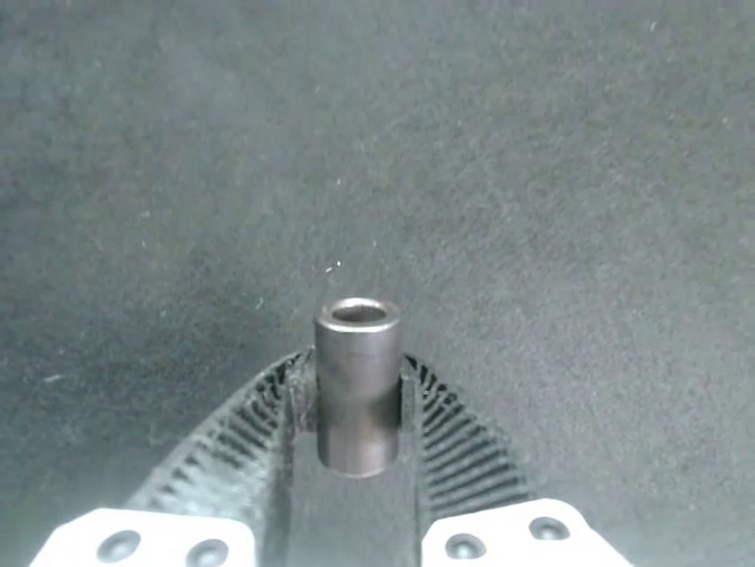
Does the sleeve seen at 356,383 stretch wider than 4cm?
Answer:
no
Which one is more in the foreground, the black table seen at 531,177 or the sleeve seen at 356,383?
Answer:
the sleeve
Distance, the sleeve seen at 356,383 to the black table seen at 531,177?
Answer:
10.7cm
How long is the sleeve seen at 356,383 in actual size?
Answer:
4.1cm
